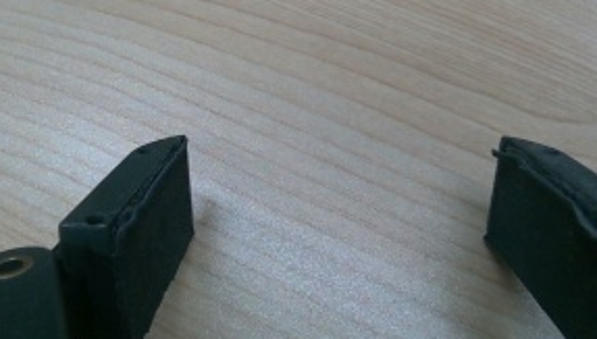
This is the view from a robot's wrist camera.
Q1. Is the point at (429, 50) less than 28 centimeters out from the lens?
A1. yes

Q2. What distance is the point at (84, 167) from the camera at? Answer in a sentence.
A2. Its depth is about 11.4 centimeters.

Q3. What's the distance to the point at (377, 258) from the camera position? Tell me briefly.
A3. Approximately 10.4 centimeters.

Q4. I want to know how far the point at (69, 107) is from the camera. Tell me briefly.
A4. Looks like 12.1 centimeters.

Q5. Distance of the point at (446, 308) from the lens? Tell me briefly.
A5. Somewhere near 9.9 centimeters.

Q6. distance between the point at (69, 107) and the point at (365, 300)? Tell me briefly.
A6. Straight line: 9.1 centimeters.

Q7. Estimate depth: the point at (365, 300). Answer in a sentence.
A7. Its depth is about 10.0 centimeters.

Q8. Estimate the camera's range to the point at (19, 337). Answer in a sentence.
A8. That's 5.1 centimeters.

